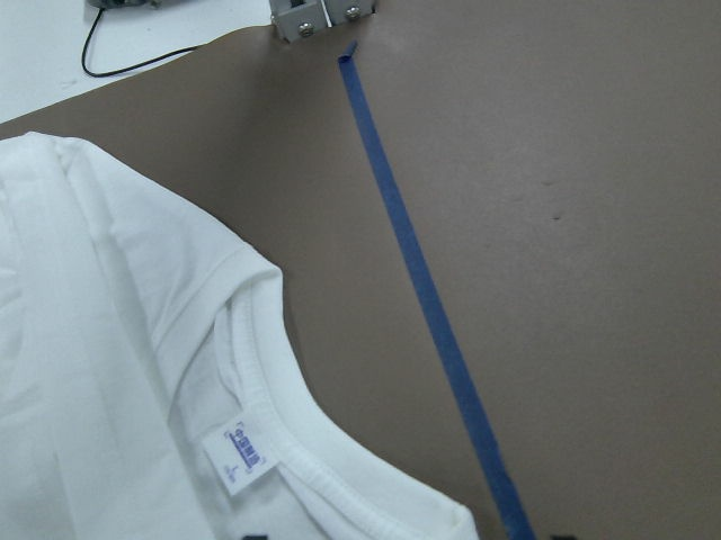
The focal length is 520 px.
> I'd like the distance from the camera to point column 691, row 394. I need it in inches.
8.3
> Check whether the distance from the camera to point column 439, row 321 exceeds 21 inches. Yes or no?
no
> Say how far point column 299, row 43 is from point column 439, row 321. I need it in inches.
8.7
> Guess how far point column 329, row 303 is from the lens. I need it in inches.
10.3
